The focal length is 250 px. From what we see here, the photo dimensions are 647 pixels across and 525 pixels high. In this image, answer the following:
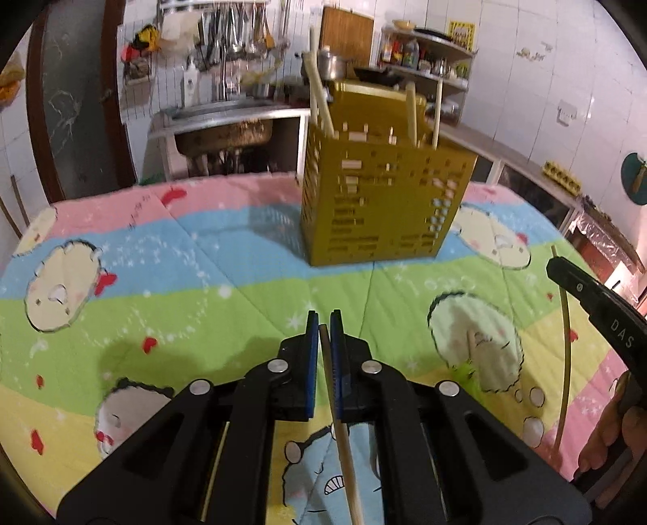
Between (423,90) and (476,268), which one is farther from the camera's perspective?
(423,90)

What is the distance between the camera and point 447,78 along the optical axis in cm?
132.9

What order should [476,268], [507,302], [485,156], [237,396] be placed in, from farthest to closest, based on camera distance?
[485,156]
[476,268]
[507,302]
[237,396]

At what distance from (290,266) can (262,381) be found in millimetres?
170

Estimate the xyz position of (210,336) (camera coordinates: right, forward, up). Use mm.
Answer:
(-86, 172, -61)

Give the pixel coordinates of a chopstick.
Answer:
(344, 440)

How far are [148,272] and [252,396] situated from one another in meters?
0.21

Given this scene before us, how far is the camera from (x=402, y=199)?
8.23 inches

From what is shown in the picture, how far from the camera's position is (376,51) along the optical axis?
1370 millimetres

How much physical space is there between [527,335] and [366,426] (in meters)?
0.20

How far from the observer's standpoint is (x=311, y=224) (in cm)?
22.8

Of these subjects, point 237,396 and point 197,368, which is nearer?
point 237,396

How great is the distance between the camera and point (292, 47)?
1.08m

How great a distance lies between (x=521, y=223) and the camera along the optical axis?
358 millimetres

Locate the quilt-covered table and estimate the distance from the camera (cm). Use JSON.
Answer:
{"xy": [227, 259], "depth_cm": 23.1}

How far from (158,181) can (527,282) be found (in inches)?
58.85

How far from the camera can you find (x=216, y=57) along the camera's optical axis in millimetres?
736

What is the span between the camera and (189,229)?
0.25 metres

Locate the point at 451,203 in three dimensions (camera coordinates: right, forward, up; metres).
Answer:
(0.129, 0.225, 0.055)

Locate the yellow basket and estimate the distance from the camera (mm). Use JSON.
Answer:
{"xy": [380, 210], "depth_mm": 213}
